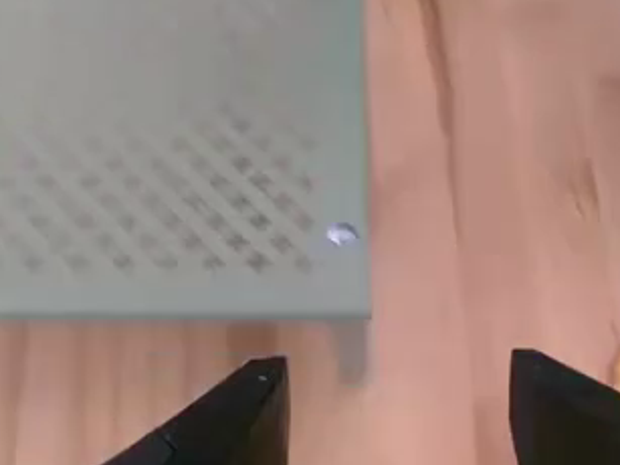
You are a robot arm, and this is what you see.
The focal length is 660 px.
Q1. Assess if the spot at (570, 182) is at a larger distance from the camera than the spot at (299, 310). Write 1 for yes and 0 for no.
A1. 1

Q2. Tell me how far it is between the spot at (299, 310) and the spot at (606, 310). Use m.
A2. About 0.233 m.

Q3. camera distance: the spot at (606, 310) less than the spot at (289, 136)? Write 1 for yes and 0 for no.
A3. 0

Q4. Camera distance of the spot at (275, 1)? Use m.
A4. About 0.275 m.

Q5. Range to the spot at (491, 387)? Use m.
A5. Close to 0.361 m.

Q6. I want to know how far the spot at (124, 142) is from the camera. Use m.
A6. Roughly 0.252 m.

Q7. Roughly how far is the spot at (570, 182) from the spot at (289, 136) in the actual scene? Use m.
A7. Around 0.231 m.

